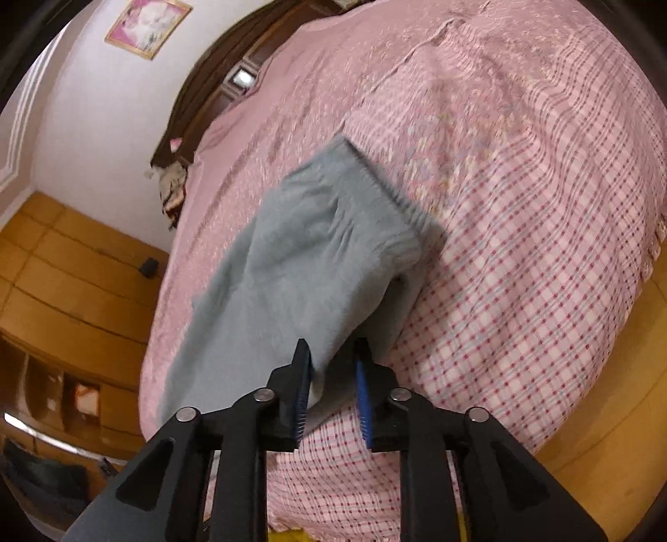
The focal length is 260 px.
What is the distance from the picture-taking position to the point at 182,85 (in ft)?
4.346

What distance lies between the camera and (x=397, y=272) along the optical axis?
10.7 cm

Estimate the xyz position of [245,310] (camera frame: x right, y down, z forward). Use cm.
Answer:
(-6.9, 2.8, 18.9)

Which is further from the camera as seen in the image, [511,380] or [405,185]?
[405,185]

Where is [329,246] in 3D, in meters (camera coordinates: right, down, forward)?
(-0.002, -0.016, 0.141)

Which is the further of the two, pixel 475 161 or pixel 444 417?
pixel 475 161

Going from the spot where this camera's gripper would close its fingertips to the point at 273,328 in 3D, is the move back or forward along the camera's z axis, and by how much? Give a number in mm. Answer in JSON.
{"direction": "forward", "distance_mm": 33}

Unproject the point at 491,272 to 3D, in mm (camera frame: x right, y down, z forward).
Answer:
(67, -1, 92)

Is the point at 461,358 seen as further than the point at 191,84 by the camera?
No

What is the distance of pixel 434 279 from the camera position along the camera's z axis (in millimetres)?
111

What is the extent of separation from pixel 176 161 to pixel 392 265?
238.6cm

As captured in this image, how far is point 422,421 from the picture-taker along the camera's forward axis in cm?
6.2

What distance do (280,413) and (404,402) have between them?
4.0 centimetres

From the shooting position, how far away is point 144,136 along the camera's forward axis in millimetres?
1483

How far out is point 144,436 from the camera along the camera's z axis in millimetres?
457

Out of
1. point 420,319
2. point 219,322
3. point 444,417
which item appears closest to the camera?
point 444,417

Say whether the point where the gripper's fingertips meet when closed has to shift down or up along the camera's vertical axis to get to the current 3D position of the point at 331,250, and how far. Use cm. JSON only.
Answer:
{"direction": "up", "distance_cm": 5.0}

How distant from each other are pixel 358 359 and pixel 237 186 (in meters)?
0.351

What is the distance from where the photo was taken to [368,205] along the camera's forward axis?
0.125 metres

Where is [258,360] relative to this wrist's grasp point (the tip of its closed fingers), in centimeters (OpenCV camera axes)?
(-5.5, 2.4, 3.8)

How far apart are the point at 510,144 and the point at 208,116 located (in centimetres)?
219.7

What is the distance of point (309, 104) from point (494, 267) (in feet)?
1.017

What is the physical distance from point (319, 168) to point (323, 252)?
6.4cm

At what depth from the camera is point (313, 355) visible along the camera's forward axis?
10.6 cm

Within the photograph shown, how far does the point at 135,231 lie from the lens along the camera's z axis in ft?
6.630

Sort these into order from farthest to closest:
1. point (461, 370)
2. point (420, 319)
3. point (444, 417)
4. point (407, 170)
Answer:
point (407, 170) → point (420, 319) → point (461, 370) → point (444, 417)

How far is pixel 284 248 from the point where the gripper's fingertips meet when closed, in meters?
0.074
